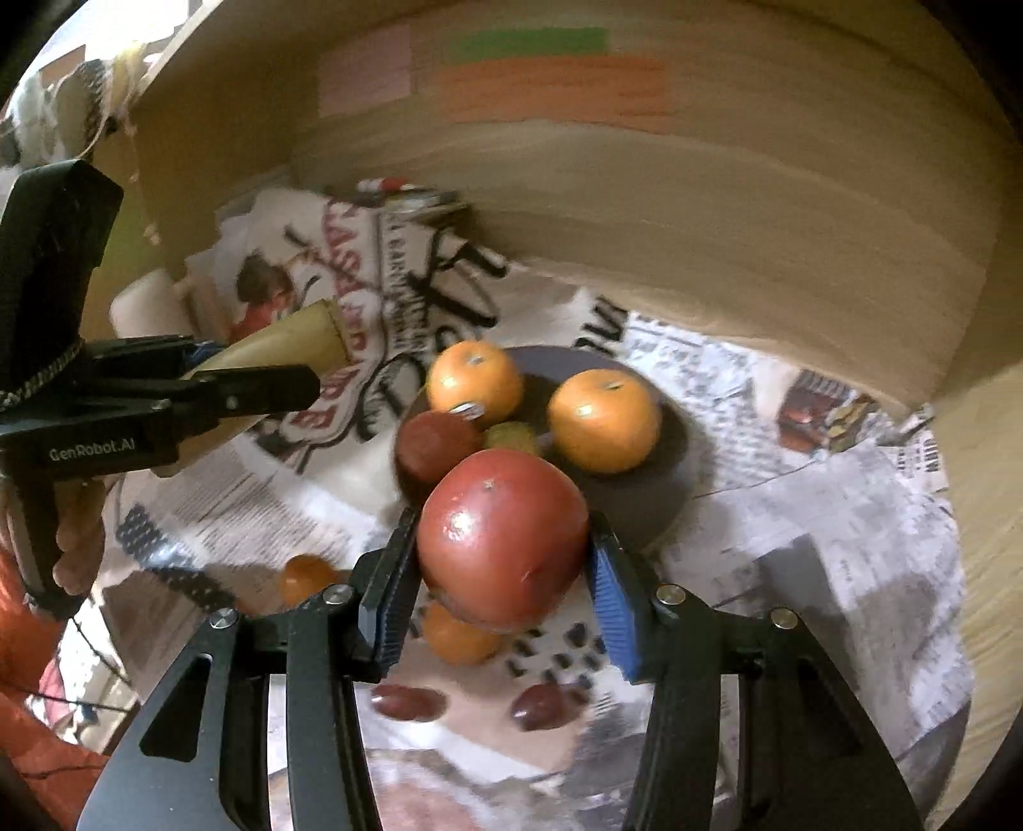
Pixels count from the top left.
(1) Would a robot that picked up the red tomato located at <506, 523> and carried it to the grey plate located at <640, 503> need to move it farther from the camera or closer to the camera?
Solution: Farther
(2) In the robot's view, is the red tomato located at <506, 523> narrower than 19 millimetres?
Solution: No
